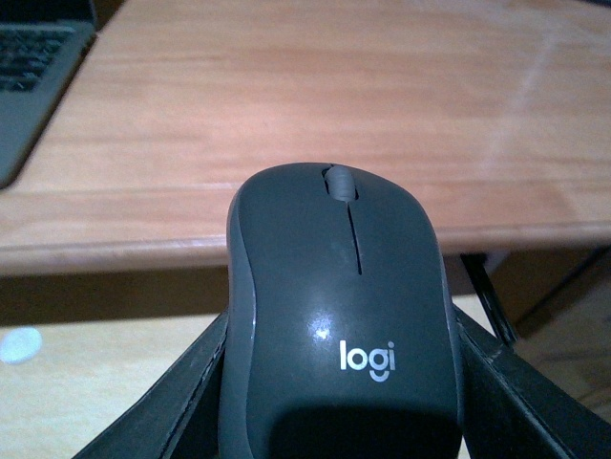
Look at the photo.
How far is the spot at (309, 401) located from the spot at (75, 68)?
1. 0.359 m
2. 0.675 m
1. 0.359 m
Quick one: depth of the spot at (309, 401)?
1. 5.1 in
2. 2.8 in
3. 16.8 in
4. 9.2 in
2. 2.8 in
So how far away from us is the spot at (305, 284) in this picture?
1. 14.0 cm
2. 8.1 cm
2. 8.1 cm
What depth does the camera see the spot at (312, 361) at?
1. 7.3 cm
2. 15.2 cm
1. 7.3 cm
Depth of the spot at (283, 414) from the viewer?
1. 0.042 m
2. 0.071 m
2. 0.071 m
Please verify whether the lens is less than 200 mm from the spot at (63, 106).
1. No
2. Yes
1. No
